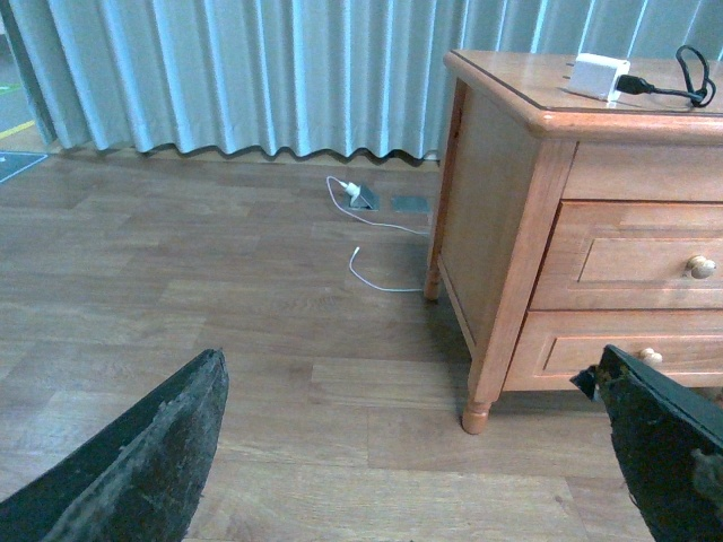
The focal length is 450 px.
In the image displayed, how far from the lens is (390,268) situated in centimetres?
113.7

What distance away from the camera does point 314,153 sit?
1.763m

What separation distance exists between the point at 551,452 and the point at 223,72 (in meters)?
1.517

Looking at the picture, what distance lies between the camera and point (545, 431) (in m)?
0.727

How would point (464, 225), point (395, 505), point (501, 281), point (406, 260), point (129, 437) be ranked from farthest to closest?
1. point (406, 260)
2. point (464, 225)
3. point (395, 505)
4. point (501, 281)
5. point (129, 437)

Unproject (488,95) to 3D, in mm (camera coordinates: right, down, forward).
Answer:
(152, -217, 535)

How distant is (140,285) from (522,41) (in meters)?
1.384

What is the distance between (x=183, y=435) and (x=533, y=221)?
475 millimetres

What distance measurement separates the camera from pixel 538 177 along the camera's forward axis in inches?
18.11

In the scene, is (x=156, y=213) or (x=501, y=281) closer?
(x=501, y=281)

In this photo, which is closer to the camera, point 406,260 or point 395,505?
point 395,505

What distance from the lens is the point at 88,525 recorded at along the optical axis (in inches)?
2.24

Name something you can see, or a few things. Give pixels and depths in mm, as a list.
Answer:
- floor socket (409, 204): 1456 mm

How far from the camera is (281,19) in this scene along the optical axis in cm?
146.3

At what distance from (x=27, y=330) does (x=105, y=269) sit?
23.1 cm

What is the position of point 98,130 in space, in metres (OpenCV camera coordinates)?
(-0.986, -0.553, 1.681)

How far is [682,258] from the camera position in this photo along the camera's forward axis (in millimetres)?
531

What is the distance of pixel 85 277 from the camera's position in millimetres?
1059
